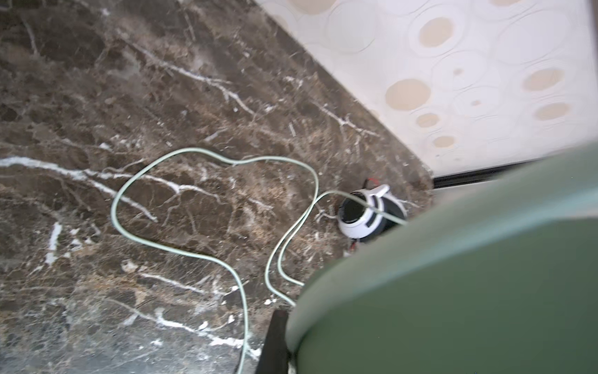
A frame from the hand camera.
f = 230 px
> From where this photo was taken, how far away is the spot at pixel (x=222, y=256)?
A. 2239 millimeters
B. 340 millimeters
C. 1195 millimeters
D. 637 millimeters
B.
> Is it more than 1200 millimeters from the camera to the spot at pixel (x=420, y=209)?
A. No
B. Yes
A.
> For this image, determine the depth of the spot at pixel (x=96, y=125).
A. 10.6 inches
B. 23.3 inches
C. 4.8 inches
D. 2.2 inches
A.
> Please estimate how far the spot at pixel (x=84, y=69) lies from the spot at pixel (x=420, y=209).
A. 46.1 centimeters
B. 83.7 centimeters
B.
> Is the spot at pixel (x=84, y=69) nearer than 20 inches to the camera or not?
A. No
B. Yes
B.
